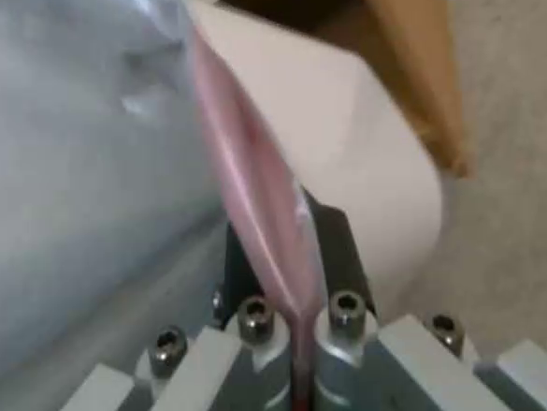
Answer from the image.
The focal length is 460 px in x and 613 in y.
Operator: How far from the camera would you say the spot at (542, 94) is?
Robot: Somewhere near 505 millimeters.
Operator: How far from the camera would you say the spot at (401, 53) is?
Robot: Somewhere near 414 millimeters.
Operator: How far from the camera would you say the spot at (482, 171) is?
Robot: Somewhere near 509 millimeters.
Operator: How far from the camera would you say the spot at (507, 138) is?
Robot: Somewhere near 510 millimeters.
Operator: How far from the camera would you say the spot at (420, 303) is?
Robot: Somewhere near 489 millimeters.
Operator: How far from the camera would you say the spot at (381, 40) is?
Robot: Somewhere near 542 millimeters.
